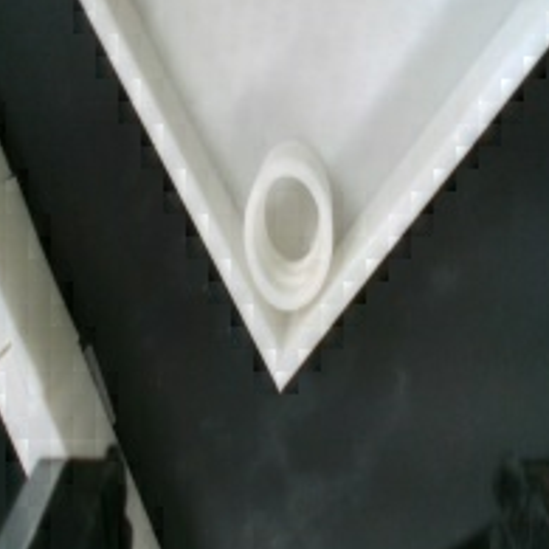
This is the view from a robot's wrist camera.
Q1. quick check: the point at (347, 282) or the point at (541, 395) closer to cam?
1: the point at (541, 395) 2: the point at (347, 282)
A1. 2

Q2. The point at (43, 373) — depth?
1: 0.656 metres 2: 0.187 metres 3: 0.350 metres 4: 0.100 metres
A2. 2

Q3. dist the point at (43, 373) to the white strip at (18, 311)?
1: 0.032 metres 2: 0.017 metres
A3. 2

